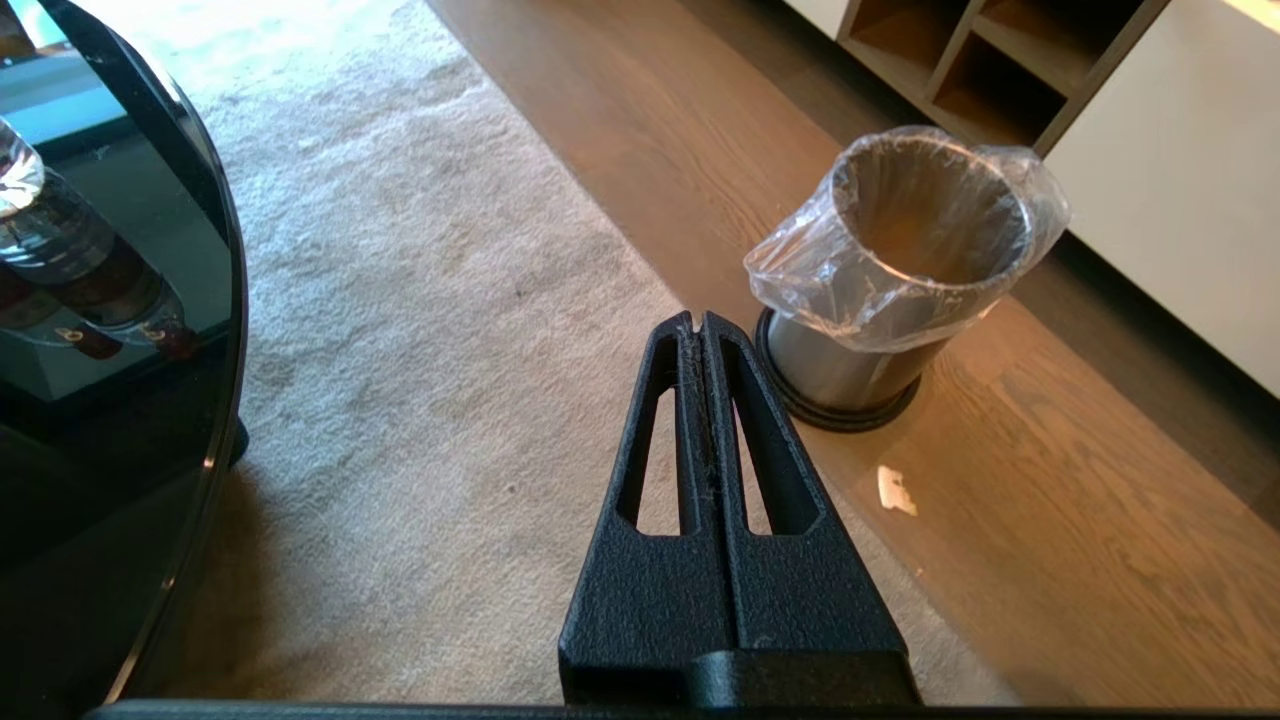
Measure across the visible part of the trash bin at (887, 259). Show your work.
Actual span ≈ 18.8 cm
Edge pixels: (815, 192), (962, 329)
Span in pixels = sqrt((962 - 815)^2 + (329 - 192)^2) = 201 px
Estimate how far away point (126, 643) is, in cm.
30.4
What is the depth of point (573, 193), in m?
1.03
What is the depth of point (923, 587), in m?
0.77
